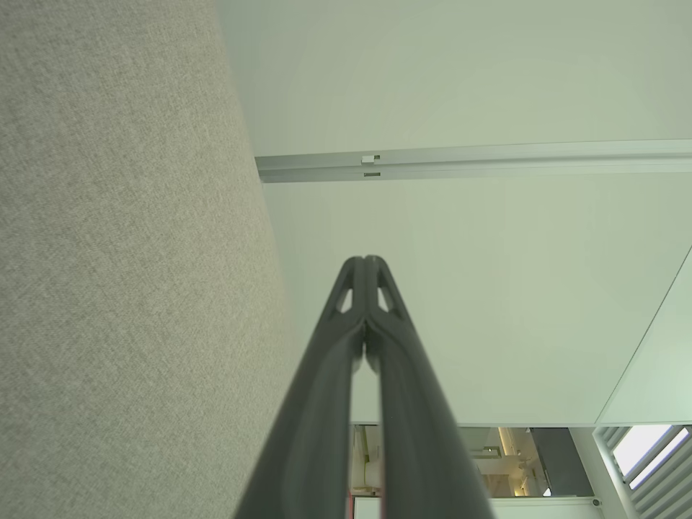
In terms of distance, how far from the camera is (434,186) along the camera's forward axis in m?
0.753

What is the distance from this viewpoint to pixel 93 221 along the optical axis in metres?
0.176

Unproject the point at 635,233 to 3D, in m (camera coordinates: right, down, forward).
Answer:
(0.682, -0.060, 0.787)

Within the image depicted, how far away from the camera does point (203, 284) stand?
0.907ft

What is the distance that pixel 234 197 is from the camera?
0.338 meters

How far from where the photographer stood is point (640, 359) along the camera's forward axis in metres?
1.054

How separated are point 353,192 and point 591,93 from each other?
1.583 feet

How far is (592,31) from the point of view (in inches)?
21.33

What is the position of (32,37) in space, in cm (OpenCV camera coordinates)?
(-13.2, -9.4, 14.1)

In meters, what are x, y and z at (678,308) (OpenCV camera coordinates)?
(0.924, 0.136, 0.919)

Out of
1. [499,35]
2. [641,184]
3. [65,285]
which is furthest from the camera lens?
[641,184]

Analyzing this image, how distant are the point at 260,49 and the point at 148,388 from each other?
0.593 metres

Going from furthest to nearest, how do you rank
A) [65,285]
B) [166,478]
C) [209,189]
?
[209,189]
[166,478]
[65,285]

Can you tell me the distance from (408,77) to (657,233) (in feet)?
2.286

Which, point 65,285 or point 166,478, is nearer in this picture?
point 65,285

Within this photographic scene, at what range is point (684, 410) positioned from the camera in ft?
3.956

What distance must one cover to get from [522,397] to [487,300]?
1.636 feet

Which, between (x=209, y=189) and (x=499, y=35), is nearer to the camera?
(x=209, y=189)

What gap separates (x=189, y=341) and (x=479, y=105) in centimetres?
62.4

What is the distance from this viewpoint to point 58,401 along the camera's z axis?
0.159 m

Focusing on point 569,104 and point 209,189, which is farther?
point 569,104

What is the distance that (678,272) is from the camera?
849 mm

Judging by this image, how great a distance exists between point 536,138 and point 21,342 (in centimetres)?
77.3
